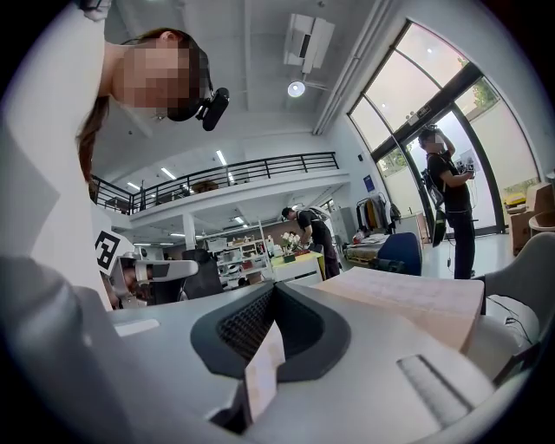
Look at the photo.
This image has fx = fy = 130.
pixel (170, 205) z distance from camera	3.2 meters
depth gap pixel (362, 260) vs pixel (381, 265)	1.7 meters
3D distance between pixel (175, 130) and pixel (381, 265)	6.9 meters
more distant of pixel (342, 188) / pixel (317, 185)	Pixel (342, 188)
